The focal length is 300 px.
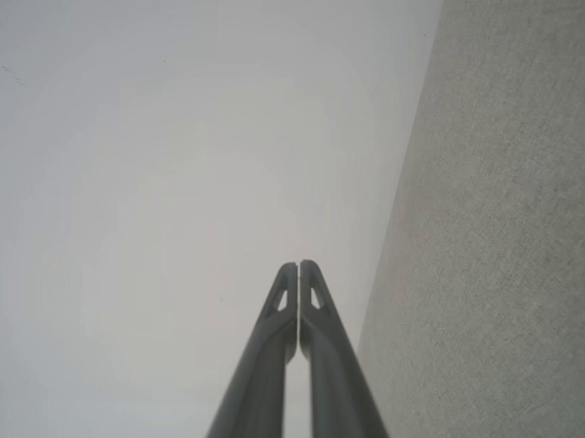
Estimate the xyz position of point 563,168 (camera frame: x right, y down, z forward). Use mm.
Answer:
(136, -25, 146)

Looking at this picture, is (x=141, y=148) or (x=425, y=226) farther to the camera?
(x=141, y=148)

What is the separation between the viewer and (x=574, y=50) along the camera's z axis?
140mm

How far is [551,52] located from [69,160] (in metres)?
0.598

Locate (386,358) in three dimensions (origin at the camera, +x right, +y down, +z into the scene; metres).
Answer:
(0.130, 0.193, 0.413)

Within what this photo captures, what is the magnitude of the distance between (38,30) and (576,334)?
0.638m

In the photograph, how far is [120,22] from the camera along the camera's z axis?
0.407m

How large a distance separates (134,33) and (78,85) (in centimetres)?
11.5

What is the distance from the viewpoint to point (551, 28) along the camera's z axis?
155 mm

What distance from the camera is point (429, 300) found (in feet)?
0.919

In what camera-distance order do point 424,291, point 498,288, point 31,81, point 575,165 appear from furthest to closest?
point 31,81
point 424,291
point 498,288
point 575,165

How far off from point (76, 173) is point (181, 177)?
17.2cm

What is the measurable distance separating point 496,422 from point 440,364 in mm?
70

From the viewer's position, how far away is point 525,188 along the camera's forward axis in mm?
170

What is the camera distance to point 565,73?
145mm

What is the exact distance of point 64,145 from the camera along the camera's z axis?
47.1cm

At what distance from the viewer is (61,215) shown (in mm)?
523

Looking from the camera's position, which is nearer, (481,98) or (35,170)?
(481,98)

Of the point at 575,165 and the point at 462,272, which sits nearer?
the point at 575,165

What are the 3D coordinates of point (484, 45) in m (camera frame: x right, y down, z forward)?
(0.143, -0.129, 0.218)

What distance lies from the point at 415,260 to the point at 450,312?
82mm

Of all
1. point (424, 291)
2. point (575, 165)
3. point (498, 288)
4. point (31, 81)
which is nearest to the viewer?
point (575, 165)

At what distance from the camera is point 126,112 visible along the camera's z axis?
458 millimetres
